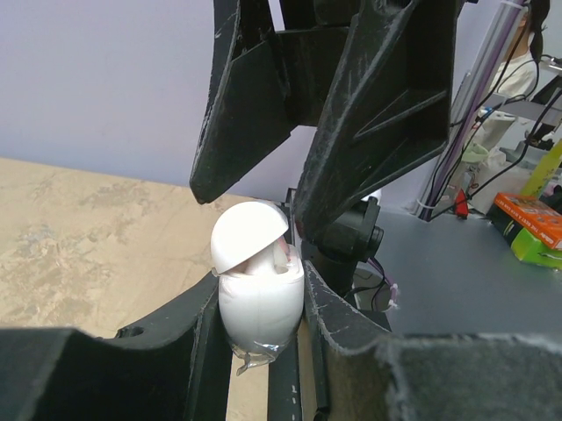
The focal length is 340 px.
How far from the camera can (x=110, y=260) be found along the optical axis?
0.474m

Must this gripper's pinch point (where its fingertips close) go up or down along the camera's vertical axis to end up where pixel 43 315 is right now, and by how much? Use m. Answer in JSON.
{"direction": "down", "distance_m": 0.091}

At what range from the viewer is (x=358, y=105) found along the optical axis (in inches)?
4.30

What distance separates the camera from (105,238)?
513 millimetres

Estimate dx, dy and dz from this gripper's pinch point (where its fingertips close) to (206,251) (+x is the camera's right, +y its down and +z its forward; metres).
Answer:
(-0.116, 0.035, 0.386)

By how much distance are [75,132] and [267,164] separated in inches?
15.25

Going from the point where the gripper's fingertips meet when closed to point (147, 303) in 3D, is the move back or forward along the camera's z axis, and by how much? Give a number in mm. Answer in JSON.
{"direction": "forward", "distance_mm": 276}

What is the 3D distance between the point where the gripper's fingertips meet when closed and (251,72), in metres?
0.088

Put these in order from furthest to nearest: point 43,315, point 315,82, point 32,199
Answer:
1. point 32,199
2. point 43,315
3. point 315,82

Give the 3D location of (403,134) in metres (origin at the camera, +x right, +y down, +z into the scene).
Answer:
(0.049, -0.033, 0.143)

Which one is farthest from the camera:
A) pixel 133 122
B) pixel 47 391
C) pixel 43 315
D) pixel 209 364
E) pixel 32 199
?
pixel 133 122

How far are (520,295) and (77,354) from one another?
69.7 centimetres

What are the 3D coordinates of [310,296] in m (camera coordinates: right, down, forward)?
(0.007, 0.025, 0.102)

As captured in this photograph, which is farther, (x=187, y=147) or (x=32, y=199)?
(x=187, y=147)

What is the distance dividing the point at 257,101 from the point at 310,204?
75 millimetres

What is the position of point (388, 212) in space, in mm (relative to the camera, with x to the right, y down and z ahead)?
(223, -1, 747)

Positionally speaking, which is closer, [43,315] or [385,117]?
[385,117]

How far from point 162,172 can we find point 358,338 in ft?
2.351

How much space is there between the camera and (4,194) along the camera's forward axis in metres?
0.557

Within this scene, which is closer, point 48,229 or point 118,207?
point 48,229

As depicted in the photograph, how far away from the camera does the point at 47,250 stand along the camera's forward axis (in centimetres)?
46.7

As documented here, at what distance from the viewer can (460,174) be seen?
0.764 m

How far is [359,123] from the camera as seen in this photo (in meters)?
0.114

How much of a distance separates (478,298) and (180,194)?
0.557m

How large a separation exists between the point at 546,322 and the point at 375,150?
58.2 cm

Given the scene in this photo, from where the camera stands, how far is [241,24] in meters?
0.143

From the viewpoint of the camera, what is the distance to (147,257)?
496 millimetres
